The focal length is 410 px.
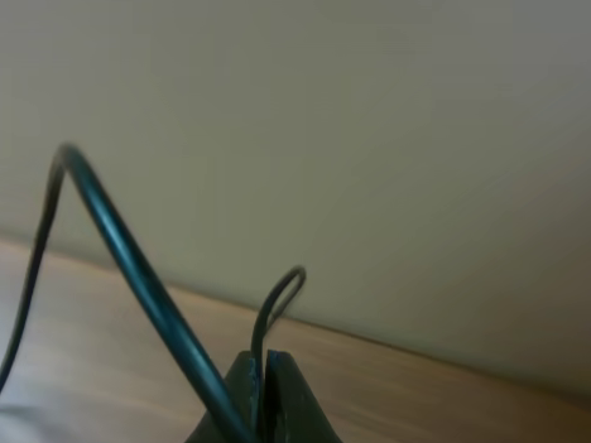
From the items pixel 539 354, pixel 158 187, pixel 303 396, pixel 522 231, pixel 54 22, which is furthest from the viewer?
pixel 539 354

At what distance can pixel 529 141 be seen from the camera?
1.267 ft

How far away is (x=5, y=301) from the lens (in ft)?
1.690

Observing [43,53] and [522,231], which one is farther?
[522,231]

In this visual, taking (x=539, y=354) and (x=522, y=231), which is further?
(x=539, y=354)

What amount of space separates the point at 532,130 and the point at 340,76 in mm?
179

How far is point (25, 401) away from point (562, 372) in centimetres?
69.6

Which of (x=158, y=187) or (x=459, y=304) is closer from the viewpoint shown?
(x=158, y=187)

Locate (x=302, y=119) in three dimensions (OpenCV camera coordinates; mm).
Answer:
(6, -100, 401)

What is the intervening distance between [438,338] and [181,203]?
0.402m

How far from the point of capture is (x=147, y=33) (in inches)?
14.37

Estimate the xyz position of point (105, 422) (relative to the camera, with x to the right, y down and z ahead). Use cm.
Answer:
(-21.3, 22.5, 44.2)

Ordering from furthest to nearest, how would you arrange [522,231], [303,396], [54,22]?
1. [522,231]
2. [54,22]
3. [303,396]

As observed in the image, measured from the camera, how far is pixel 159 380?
49.0cm

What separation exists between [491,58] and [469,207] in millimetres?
156

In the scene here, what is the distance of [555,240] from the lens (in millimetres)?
454

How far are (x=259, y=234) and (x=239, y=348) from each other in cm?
16.3

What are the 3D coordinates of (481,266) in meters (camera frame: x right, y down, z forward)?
(0.216, 0.053, 0.493)

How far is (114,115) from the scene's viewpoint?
1.404ft

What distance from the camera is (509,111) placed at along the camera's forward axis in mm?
371

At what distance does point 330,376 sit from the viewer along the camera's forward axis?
550 mm

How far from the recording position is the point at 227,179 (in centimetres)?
46.3

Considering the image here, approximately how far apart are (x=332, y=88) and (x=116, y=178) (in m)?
0.282
